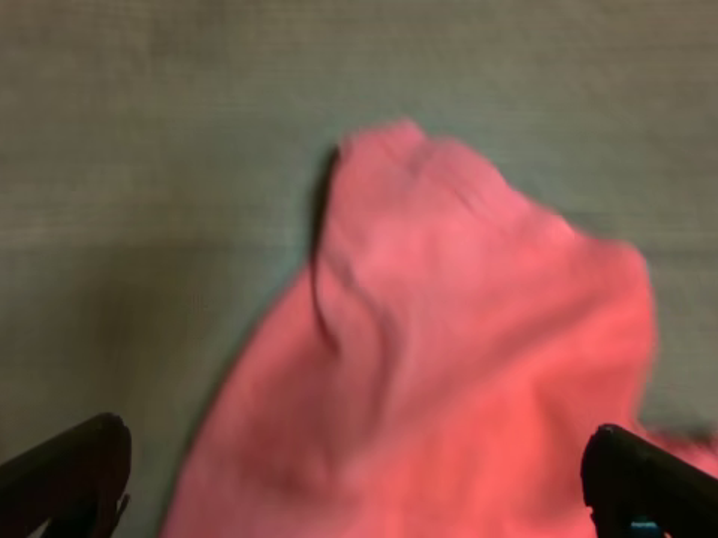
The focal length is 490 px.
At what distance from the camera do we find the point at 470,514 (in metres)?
0.230

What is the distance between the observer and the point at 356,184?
232 millimetres

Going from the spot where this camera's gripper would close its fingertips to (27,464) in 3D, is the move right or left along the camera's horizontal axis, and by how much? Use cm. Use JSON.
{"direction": "left", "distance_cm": 4.7}

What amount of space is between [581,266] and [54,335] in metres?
0.250

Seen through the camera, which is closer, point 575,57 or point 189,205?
point 189,205

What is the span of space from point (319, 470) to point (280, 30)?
0.208m

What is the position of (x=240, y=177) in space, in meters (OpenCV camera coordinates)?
(-0.055, -0.043, 0.226)

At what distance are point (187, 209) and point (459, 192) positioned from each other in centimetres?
12.9

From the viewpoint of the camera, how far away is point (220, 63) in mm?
228

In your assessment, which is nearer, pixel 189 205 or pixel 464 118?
pixel 189 205

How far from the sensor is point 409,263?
0.769 ft

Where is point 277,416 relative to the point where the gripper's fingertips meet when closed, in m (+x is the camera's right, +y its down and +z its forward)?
(-0.037, 0.033, 0.126)

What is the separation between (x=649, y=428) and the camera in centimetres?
24.8

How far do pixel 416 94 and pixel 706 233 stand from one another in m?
0.174

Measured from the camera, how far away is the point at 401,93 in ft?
0.787

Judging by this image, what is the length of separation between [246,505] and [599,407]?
0.582 ft

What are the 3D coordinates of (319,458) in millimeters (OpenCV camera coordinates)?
(-18, 87, 222)

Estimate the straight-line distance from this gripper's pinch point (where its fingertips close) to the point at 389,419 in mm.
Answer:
139

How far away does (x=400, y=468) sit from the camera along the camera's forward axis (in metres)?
0.227

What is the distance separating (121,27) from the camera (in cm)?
22.2

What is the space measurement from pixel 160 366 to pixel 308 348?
0.216 feet

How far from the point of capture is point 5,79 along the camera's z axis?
21.4cm

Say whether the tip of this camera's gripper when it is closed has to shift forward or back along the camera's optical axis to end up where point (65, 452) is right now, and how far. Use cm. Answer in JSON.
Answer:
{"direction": "back", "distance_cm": 2.0}

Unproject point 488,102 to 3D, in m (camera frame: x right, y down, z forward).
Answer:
(0.066, -0.085, 0.246)

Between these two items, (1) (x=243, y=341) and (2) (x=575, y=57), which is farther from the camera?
(2) (x=575, y=57)
